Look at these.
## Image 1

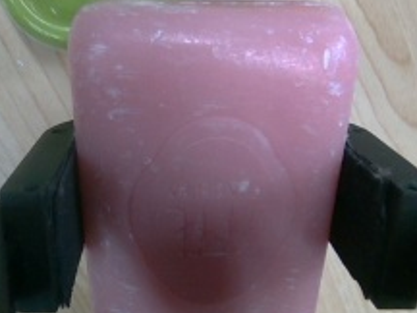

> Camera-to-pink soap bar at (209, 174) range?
7.4 centimetres
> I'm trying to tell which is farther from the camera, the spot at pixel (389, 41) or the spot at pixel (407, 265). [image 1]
the spot at pixel (389, 41)
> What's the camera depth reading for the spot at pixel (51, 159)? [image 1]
7.4 centimetres
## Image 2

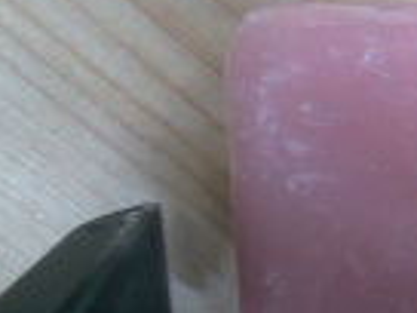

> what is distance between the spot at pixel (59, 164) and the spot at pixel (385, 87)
6.1 centimetres
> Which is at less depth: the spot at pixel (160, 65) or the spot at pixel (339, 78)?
the spot at pixel (339, 78)
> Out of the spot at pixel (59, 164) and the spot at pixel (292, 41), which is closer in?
the spot at pixel (292, 41)
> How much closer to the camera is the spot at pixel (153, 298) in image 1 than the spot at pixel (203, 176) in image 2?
2.1 centimetres
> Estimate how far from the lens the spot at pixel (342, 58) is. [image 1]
6.9 centimetres
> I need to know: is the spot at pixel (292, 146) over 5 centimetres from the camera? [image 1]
yes
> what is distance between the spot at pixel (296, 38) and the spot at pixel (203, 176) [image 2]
4.3 centimetres
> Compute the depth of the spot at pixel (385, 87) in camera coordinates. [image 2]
6.2 centimetres
